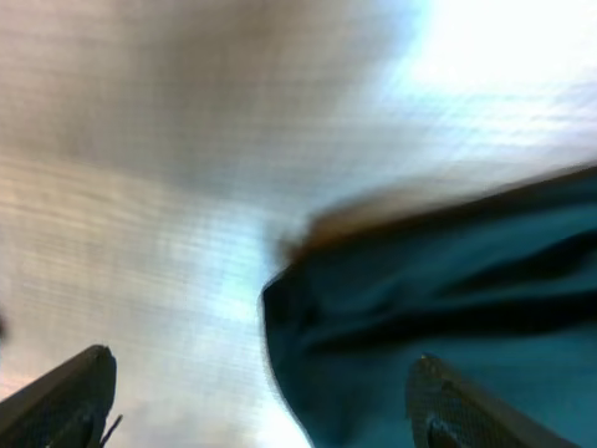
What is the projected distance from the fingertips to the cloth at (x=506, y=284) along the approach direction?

The cloth at (x=506, y=284) is 7.4 cm ahead.

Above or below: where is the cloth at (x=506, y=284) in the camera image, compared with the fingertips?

The cloth at (x=506, y=284) appears above the fingertips in the camera image.

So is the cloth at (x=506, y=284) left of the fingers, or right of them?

It's right for the cloth at (x=506, y=284).

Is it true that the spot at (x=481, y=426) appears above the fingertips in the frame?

No.

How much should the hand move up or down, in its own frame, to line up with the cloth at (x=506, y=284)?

Shift 2.7 cm down.

